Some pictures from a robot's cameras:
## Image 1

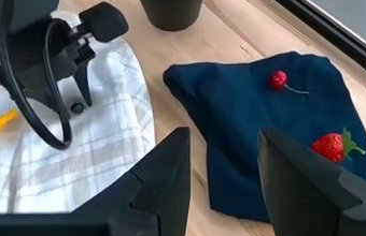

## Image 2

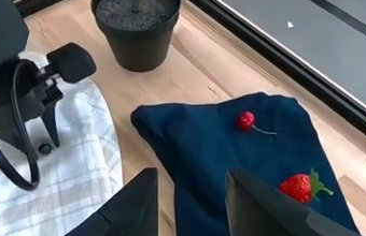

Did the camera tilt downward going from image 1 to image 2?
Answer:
No.
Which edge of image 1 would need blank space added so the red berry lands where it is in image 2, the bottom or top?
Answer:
Top.
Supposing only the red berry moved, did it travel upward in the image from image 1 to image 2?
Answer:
No.
